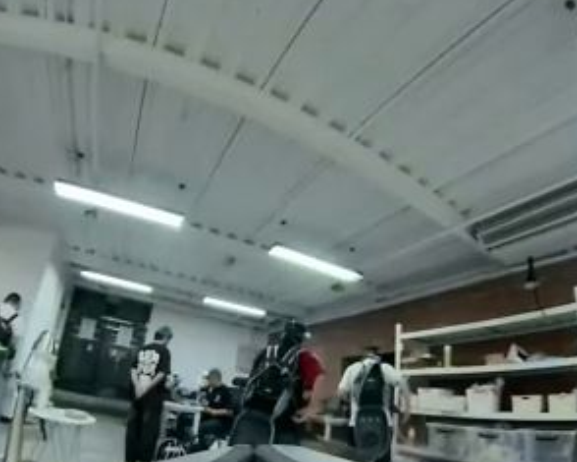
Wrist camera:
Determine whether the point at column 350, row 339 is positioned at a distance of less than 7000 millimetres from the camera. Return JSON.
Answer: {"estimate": true}
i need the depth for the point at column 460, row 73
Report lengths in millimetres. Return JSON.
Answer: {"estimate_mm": 1791}
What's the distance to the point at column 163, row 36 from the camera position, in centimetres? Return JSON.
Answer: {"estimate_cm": 167.8}
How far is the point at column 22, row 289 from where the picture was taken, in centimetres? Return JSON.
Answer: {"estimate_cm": 323.1}
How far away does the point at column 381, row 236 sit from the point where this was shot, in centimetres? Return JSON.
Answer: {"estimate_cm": 359.6}
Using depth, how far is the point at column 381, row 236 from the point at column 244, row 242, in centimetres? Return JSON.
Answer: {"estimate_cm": 174.6}
